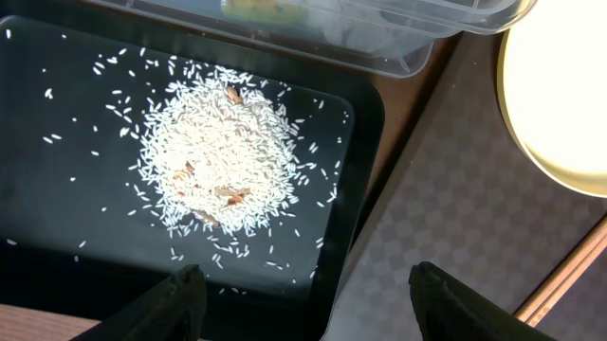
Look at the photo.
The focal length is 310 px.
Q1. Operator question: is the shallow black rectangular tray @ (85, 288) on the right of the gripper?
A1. No.

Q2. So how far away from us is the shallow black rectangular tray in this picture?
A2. 220 mm.

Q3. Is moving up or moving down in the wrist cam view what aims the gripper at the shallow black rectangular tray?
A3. Down.

